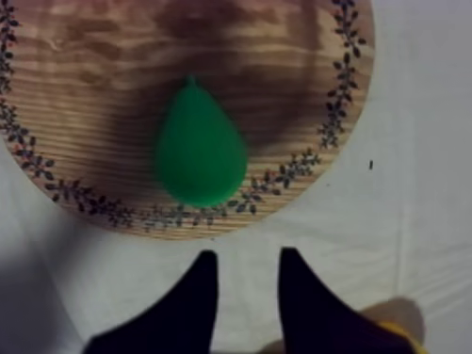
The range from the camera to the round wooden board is 23.7 cm.
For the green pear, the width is 6.6 cm.
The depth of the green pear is 21.8 cm.
